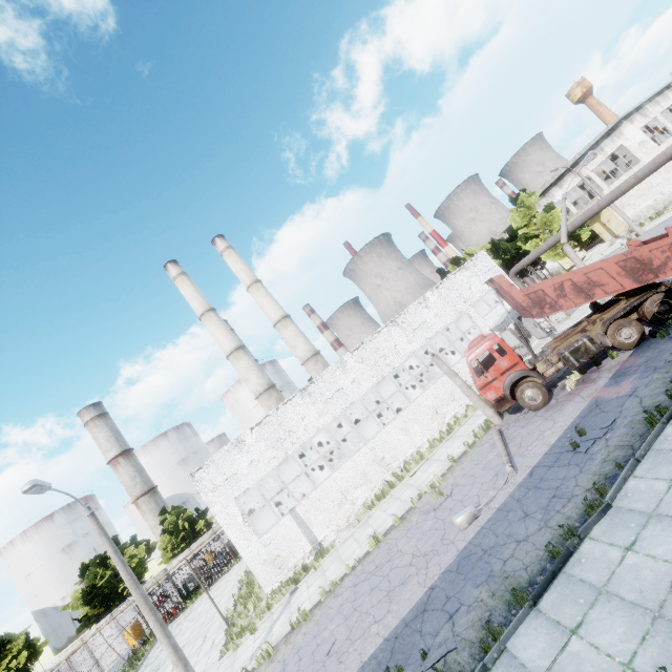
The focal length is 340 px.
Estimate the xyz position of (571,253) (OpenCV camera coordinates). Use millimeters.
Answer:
(14744, -5155, 21016)

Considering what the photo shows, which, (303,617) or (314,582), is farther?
(314,582)

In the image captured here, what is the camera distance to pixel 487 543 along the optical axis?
9812mm

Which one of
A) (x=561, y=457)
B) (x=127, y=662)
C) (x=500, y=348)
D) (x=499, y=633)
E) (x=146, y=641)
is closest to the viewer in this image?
(x=499, y=633)

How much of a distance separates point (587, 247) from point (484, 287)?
35.6 m

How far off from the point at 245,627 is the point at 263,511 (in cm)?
1553

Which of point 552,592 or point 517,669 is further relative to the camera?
point 552,592

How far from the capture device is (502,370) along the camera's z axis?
15188 mm

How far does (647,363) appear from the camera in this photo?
39.8ft

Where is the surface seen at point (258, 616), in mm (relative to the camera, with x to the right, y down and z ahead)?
(-3894, 14172, 16953)

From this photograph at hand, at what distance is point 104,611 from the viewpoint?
116ft

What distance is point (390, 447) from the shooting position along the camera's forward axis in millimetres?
21188

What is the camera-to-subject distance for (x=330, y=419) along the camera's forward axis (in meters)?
21.2

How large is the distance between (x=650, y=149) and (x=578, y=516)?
136ft

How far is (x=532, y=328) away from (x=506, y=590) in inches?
830

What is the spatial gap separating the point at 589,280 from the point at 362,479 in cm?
1550

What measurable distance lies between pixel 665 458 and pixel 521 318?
18849 mm

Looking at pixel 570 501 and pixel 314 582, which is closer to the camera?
pixel 570 501

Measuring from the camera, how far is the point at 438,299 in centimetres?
2505

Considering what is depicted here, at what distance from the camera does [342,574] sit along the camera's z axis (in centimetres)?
1444

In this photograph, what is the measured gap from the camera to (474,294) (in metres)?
25.7

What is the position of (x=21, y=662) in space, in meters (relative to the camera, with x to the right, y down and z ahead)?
(-30.71, 31.84, 32.81)

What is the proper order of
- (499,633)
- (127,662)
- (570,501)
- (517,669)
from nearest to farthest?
(517,669) → (499,633) → (570,501) → (127,662)
